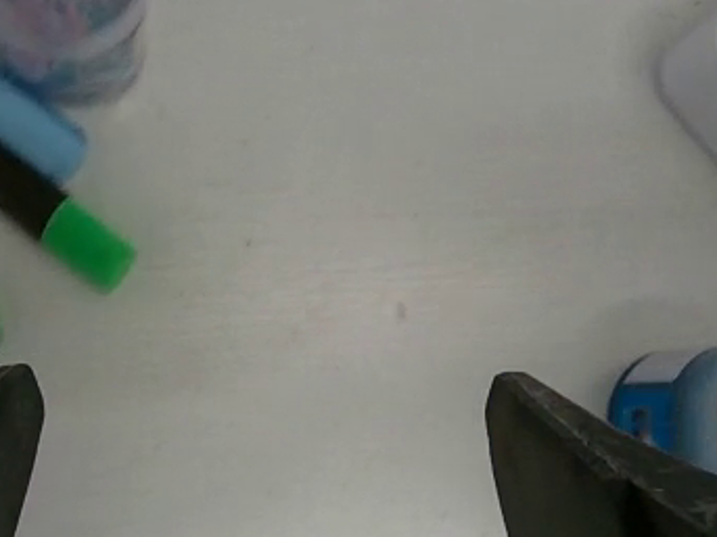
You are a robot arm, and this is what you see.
Distance from the end of the fingers to the green cap at [76, 235], please. (Unit: mm) Answer: 173 mm
